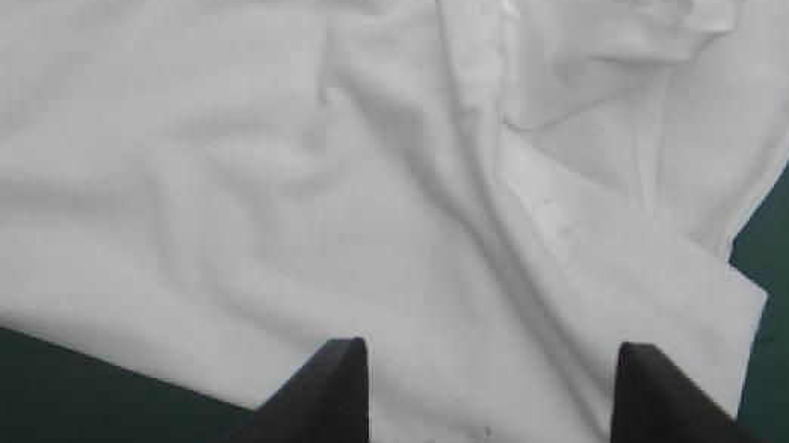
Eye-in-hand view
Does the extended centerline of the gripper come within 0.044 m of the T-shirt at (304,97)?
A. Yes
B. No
B. No
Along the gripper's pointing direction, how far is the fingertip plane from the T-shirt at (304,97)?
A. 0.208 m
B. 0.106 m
A. 0.208 m
